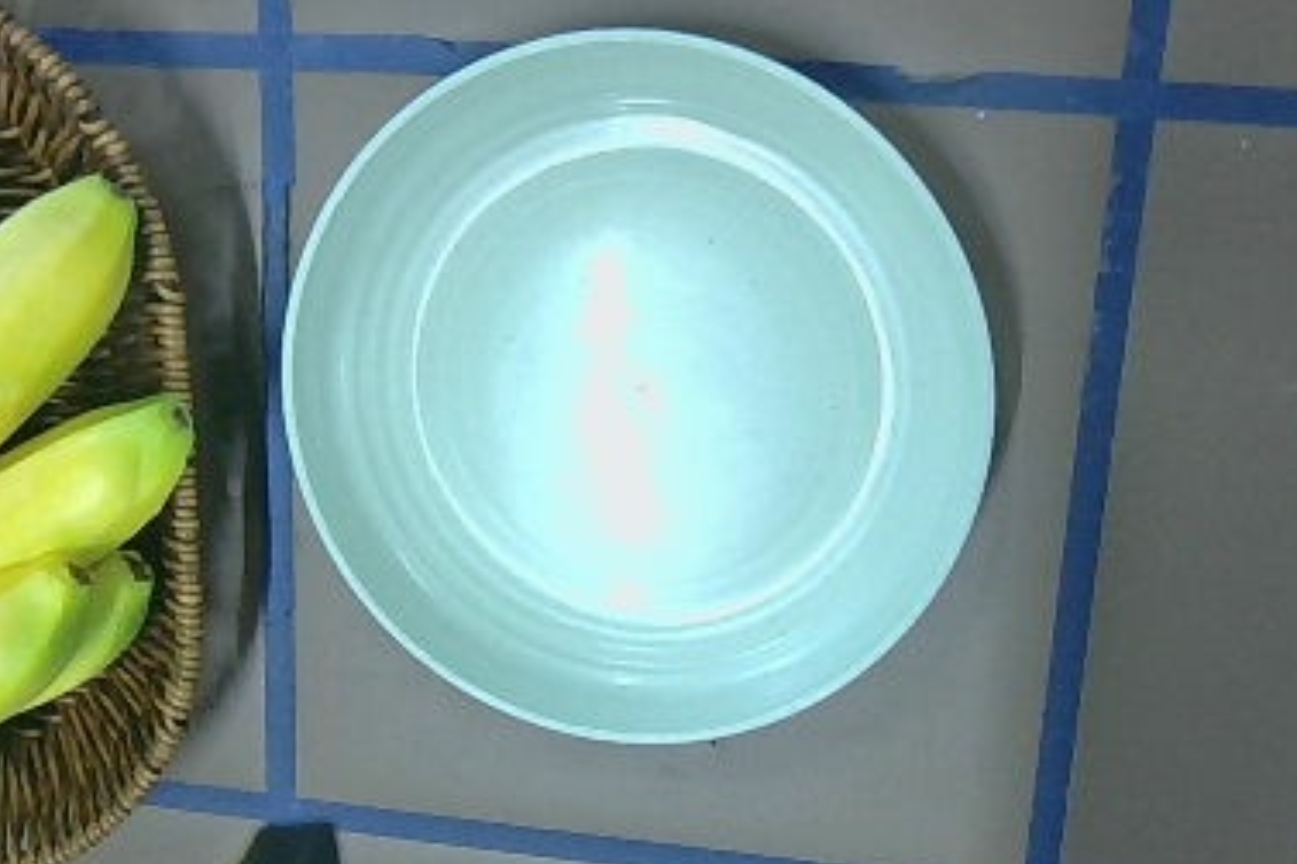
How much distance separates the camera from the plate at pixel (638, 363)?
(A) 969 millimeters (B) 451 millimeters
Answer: B
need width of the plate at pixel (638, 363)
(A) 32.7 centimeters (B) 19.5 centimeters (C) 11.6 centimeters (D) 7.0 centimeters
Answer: B
